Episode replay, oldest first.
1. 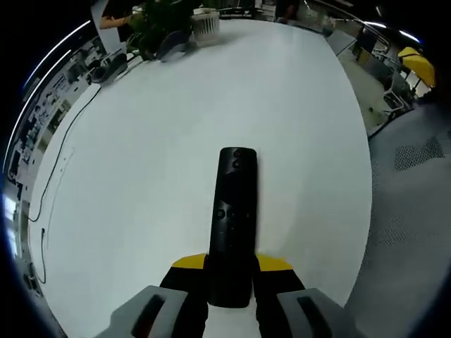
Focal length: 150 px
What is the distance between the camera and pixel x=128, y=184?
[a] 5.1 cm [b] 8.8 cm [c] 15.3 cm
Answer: c
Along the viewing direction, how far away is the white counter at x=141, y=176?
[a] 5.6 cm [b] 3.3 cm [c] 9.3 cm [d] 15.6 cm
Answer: d
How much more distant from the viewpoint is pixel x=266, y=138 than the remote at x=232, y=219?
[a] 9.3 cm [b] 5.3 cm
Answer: b
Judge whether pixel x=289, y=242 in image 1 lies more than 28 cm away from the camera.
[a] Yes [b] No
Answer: b
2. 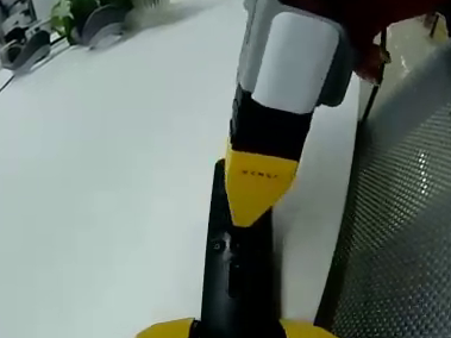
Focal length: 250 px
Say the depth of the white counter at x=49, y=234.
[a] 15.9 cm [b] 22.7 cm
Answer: a
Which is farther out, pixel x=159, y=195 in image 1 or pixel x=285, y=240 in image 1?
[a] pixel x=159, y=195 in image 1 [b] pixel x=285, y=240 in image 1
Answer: a
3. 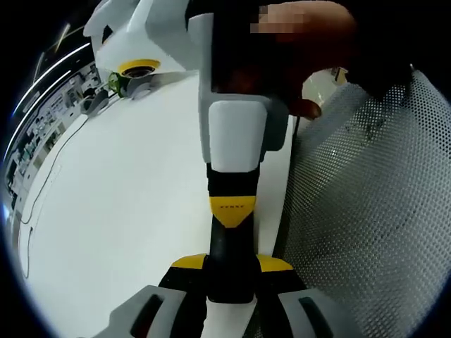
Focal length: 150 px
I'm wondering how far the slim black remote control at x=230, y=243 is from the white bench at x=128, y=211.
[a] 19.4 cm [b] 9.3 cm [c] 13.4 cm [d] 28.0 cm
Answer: c
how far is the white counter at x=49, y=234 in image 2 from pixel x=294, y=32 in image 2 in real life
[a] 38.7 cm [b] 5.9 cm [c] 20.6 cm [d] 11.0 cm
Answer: c
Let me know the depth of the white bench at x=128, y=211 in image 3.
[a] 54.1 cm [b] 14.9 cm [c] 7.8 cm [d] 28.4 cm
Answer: b
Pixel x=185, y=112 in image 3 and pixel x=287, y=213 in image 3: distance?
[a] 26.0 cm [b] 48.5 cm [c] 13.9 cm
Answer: a
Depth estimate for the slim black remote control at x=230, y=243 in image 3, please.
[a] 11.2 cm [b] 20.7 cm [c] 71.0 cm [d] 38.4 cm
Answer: a
